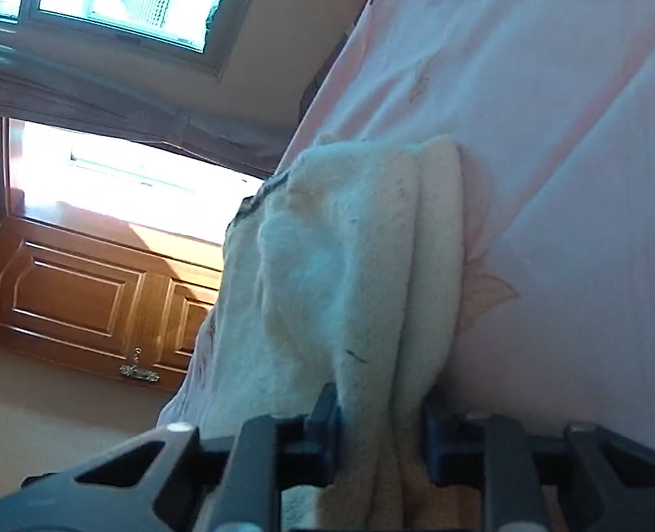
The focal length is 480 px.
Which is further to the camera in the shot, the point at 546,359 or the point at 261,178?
the point at 261,178

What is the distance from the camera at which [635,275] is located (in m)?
0.094

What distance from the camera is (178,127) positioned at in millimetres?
1939

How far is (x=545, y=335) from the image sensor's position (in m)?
0.118

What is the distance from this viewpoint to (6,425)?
1.945 m

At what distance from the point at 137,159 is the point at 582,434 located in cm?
327.1

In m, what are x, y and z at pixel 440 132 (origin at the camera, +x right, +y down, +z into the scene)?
(0.048, -0.058, 0.200)

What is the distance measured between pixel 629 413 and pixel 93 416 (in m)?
2.568

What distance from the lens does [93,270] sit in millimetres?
2500

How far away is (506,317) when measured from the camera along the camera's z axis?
134mm

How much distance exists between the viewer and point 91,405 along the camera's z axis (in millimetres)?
2219

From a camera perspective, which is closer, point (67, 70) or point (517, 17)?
point (517, 17)

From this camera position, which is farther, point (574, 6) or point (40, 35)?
point (40, 35)

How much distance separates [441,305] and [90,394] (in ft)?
8.412

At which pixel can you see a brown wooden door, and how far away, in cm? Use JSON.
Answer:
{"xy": [80, 303], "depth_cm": 236.8}

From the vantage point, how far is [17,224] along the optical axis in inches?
95.63

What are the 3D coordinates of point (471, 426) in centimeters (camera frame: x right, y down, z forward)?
(2.8, 3.2, 9.1)

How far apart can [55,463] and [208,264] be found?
1.450 metres
